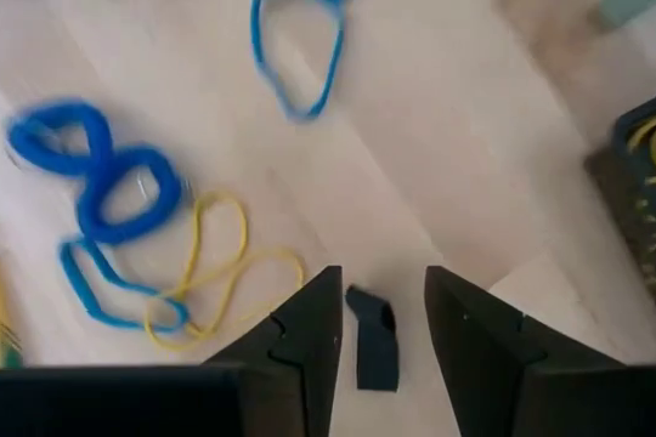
**Shift the hand to face the black clip: how much over and up or down?**
To line the gripper up with the black clip, it should move 0 millimetres to the left and 66 millimetres down.

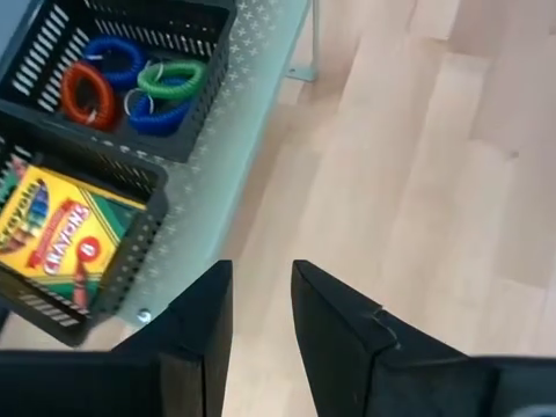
**Shift the hand to face the green stand @ (234,151): how much over and up or down?**
To line the gripper up with the green stand @ (234,151), it should move 4 millimetres to the left and 4 millimetres up.

